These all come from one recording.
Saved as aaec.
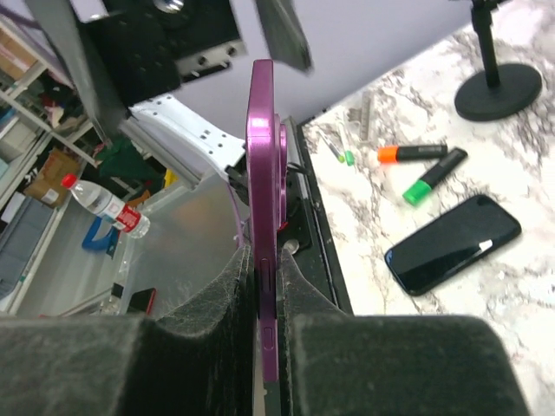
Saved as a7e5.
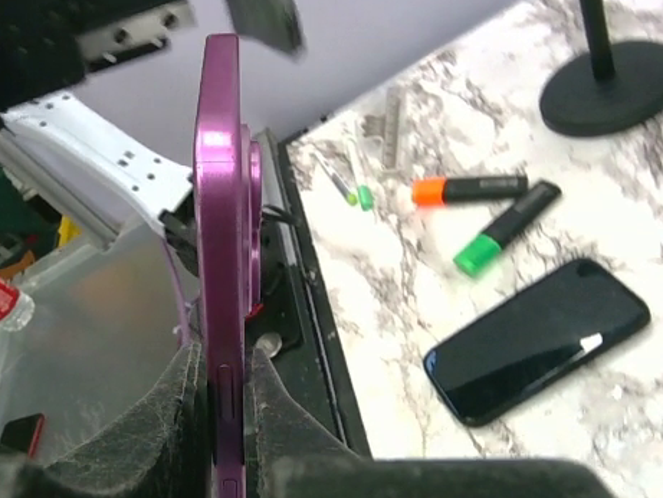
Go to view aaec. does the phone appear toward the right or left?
right
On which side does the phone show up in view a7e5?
right
